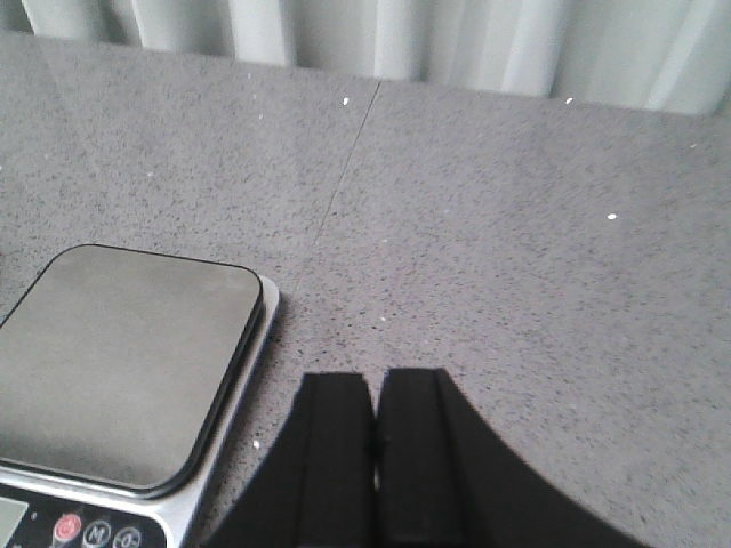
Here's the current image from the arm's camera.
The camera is 295 millimetres above the table.
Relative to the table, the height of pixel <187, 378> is 35 millimetres.
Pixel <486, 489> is 222 millimetres above the table.
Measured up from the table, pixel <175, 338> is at 36 millimetres.
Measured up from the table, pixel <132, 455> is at 35 millimetres.
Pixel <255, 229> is 0 millimetres above the table.
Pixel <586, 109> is 0 millimetres above the table.
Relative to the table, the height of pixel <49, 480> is 23 millimetres.
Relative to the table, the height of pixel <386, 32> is 47 millimetres.
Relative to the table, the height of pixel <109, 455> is 35 millimetres.
